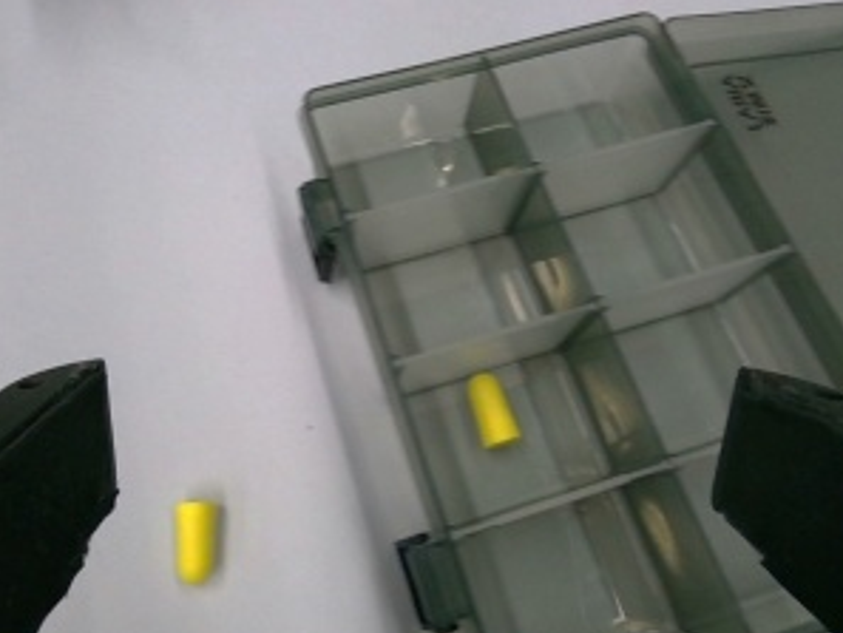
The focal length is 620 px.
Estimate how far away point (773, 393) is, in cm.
7.7
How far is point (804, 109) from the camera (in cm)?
24.7
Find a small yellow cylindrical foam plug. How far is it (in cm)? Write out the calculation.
Position in the image: (486, 395)
Endpoints: (479, 373), (503, 443)
Size in pixels = √((503 - 479)² + (443 - 373)²) = 74 px
True size ≈ 2.4 cm
Depth = focal length · true size / size in pixels = 620 · 2.4 / 74 = 20.1 cm
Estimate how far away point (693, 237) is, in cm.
23.1
